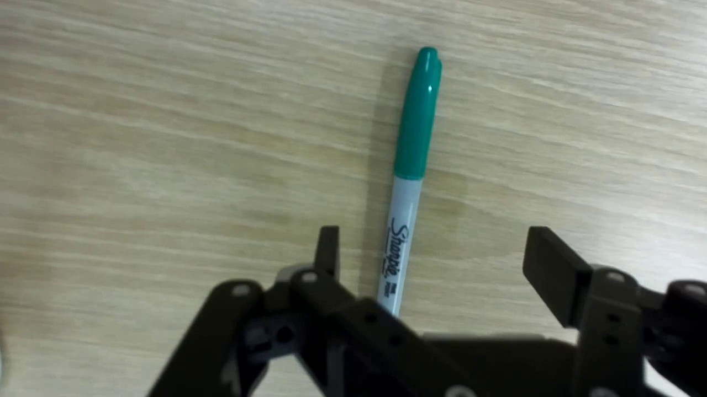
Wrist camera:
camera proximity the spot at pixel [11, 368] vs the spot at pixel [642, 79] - The spot at pixel [642, 79].
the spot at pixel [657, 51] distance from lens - 0.162 metres.
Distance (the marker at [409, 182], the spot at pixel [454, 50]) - 0.054 metres.
